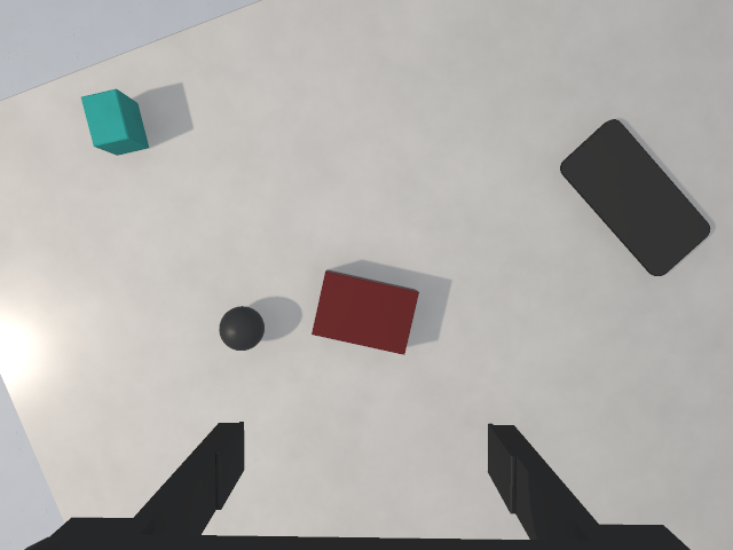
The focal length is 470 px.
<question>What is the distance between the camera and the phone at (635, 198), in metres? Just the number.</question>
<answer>0.467</answer>
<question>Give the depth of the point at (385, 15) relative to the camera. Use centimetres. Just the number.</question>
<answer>45.7</answer>
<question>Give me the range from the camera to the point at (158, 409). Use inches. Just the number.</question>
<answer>18.7</answer>
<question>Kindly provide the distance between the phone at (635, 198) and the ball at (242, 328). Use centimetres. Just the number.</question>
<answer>40.0</answer>
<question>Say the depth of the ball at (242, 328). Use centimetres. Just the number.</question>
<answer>42.9</answer>
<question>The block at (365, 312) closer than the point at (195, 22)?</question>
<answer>yes</answer>
